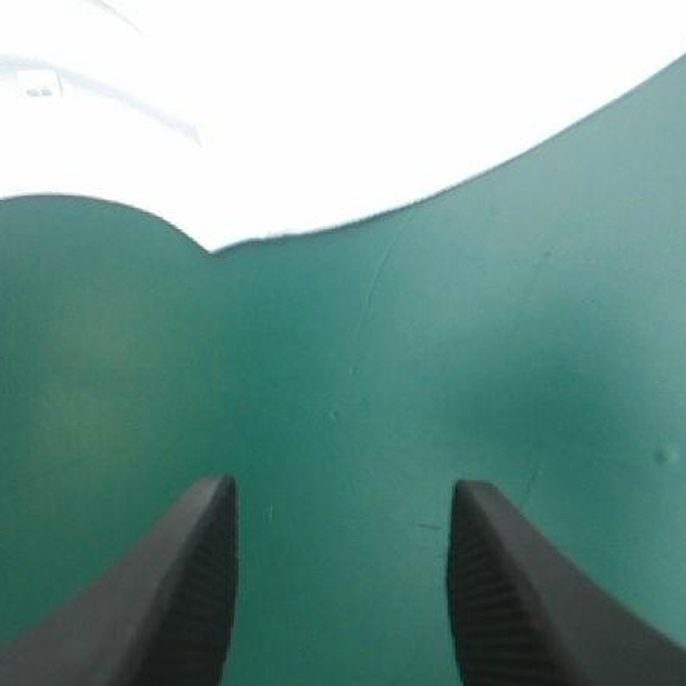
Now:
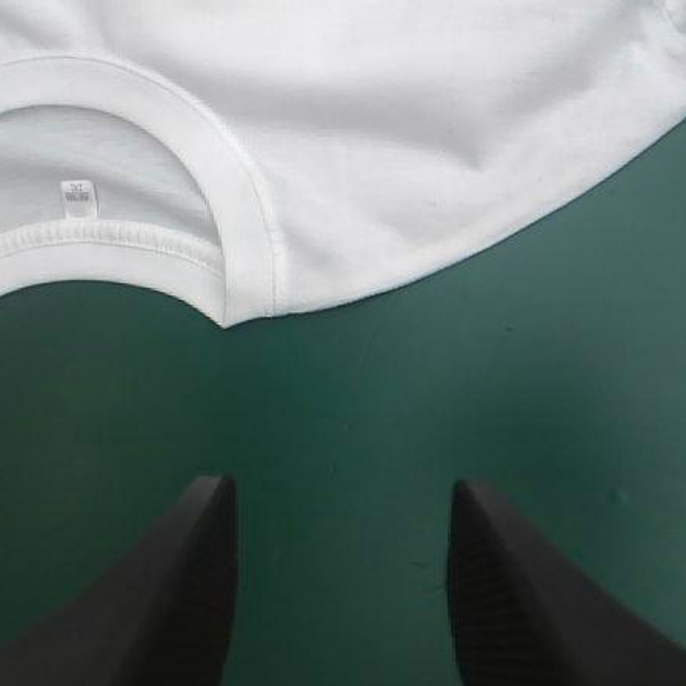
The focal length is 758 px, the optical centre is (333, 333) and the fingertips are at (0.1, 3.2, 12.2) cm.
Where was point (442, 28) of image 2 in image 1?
out of view
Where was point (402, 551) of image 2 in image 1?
[410, 512]
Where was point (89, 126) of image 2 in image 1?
[50, 5]
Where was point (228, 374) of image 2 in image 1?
[216, 307]
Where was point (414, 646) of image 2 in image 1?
[421, 617]
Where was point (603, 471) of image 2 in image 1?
[650, 426]
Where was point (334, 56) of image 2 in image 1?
out of view
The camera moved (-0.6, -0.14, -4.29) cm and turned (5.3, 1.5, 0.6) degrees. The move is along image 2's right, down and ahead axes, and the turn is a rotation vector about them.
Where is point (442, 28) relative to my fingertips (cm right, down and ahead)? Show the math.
Same point in image 1: out of view, so can't triangulate
Estimated depth ≈ 28.1 cm
Right of the camera = (x − centre x) × depth ÷ focal length = (442 − 333) × 28.1 ÷ 758 = 4.0 cm
Down from the camera = (y − centre y) × depth ÷ focal length = (28 − 333) × 28.1 ÷ 758 = -11.3 cm
Offset = (right, down, depth) − fingertips = (4.0, -11.3, 28.1) − (0.1, 3.2, 12.2) = (3.9, -14.5, 15.9) cm
Between the fingers? no
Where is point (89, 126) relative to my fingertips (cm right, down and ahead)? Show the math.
Same point in image 1: (50, 5)
Lens distortion: small
Corrected for the turn = (50, 5) rotated by (-5.3, -1.5, -0.6) degrees = (34, 85)
Parallax in x = 34 − 89 = -55 px
Pixels from centre = 34 − 333 = -299 px
Depth = (focal length × move right − pixels from centre × move ahead) ÷ parallax = (758 × (-0.6) − (-299) × (-4.29)) ÷ (-55) = (-454.8 − 1282.71) ÷ (-55) = -1737.51 ÷ (-55) = 31.6 cm
Right of the camera = (x − centre x) × depth ÷ focal length = (89 − 333) × 31.6 ÷ 758 = -10.2 cm
Down from the camera = (y − centre y) × depth ÷ focal length = (126 − 333) × 31.6 ÷ 758 = -8.6 cm
Offset = (right, down, depth) − fingertips = (-10.2, -8.6, 31.6) − (0.1, 3.2, 12.2) = (-10.3, -11.8, 19.4) cm
Between the fingers? no
